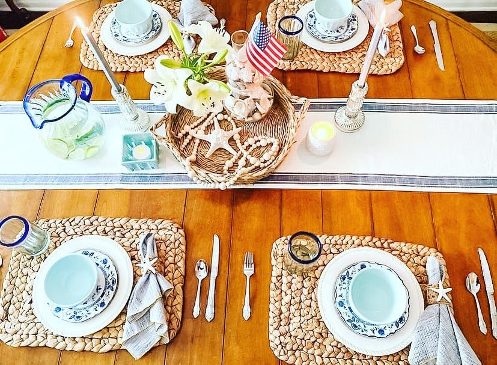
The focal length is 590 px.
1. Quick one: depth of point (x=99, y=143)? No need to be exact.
72 inches
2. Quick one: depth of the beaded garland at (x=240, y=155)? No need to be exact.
71 inches
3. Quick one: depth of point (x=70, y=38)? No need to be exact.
82 inches
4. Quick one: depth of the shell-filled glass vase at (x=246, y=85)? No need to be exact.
67 inches
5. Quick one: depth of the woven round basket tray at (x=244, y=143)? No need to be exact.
71 inches
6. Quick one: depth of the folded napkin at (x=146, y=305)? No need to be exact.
61 inches
